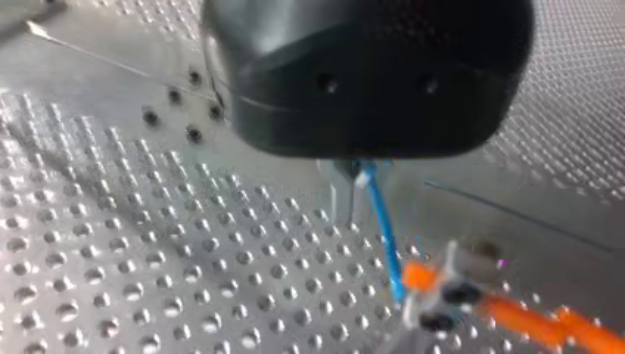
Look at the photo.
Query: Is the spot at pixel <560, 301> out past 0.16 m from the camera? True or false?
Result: True
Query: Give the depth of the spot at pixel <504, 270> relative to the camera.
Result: 0.287 m
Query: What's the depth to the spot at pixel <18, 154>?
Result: 0.253 m
